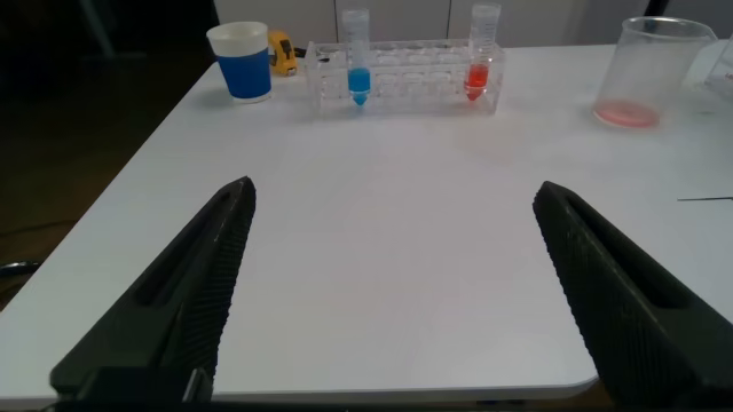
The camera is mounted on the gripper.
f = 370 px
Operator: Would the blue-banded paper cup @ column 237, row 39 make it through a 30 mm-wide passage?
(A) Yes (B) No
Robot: B
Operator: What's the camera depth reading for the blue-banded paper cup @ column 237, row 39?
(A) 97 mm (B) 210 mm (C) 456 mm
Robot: C
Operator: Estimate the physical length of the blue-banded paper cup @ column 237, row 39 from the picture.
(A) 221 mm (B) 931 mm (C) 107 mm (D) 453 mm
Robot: C
